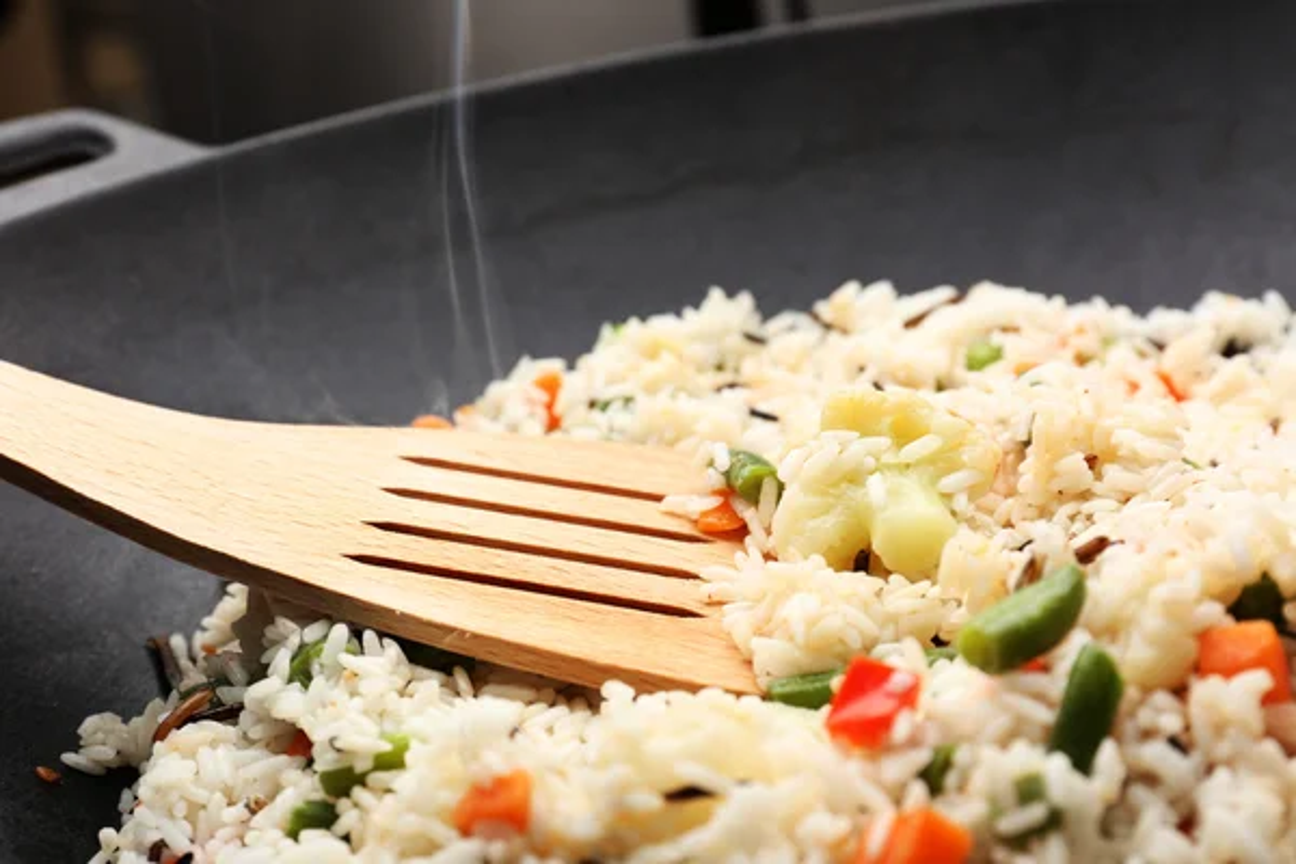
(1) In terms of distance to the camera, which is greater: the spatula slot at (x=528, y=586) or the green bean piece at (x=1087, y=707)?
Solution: spatula slot
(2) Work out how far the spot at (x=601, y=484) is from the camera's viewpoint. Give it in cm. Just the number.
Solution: 42.8
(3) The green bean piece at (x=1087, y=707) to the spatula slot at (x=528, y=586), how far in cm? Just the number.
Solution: 10.5
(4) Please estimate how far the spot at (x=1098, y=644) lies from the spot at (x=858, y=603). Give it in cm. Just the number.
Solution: 4.5
